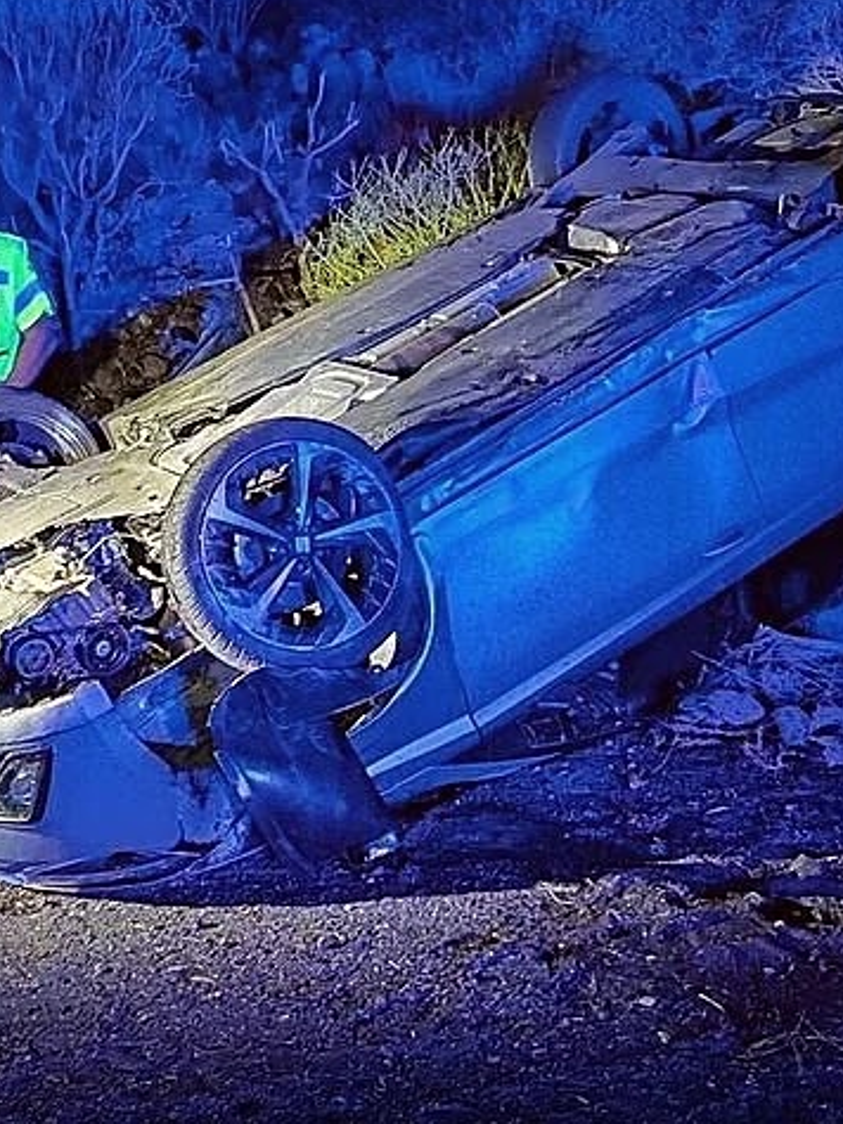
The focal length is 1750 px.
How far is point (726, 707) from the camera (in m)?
5.711
